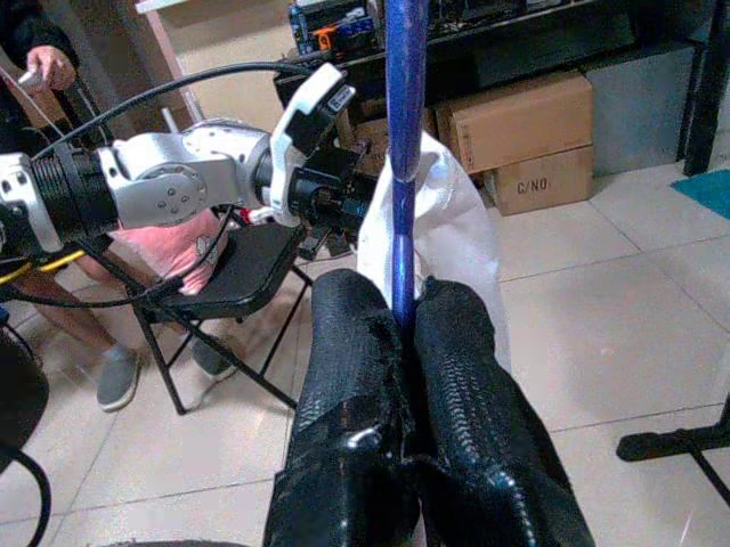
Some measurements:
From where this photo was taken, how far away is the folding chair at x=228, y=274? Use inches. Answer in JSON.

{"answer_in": 39.7}

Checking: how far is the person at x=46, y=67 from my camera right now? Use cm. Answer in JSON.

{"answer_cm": 93.4}

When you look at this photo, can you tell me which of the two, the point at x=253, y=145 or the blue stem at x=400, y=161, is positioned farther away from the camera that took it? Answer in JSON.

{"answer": "point at x=253, y=145"}

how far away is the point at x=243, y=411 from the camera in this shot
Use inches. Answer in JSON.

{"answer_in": 47.3}

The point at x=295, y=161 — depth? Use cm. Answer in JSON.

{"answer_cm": 31.7}

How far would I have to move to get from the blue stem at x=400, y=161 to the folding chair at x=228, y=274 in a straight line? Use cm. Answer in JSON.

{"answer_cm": 96.8}

